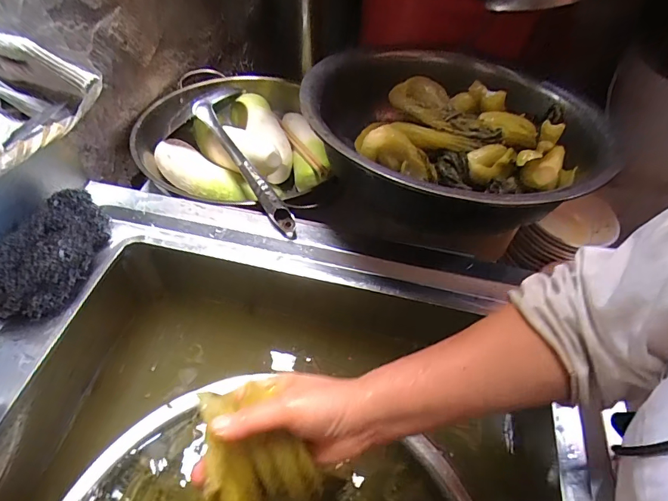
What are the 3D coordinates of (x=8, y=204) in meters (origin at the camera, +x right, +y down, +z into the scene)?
(-0.345, -0.048, 0.449)

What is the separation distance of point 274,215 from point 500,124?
0.303 m

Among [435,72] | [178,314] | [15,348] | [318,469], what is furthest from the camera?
[435,72]

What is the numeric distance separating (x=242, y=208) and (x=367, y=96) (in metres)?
0.283

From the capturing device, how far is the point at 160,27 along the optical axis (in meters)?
0.735

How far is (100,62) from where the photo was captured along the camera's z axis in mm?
609

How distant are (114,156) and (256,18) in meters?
0.646

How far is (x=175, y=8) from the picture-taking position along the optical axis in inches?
30.17

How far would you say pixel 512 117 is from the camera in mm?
531

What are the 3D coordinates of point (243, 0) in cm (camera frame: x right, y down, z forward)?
(-21.9, -60.6, 102.5)

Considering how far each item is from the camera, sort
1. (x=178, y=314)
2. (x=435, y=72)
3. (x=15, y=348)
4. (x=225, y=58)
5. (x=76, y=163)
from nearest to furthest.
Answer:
(x=15, y=348), (x=76, y=163), (x=178, y=314), (x=435, y=72), (x=225, y=58)

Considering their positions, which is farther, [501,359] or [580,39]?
[580,39]

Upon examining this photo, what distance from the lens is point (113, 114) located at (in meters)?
0.658

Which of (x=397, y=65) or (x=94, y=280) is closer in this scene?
(x=94, y=280)

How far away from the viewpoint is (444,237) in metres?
0.498

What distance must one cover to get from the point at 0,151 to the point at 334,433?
1.112ft

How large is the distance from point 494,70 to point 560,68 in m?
0.217

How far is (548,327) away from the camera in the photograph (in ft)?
1.038

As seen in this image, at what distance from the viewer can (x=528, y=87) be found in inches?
25.31

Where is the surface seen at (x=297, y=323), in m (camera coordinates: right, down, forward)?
(-0.053, 0.106, 0.612)

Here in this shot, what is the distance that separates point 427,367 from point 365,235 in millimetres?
267

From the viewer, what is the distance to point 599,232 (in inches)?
31.81

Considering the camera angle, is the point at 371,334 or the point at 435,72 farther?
the point at 435,72
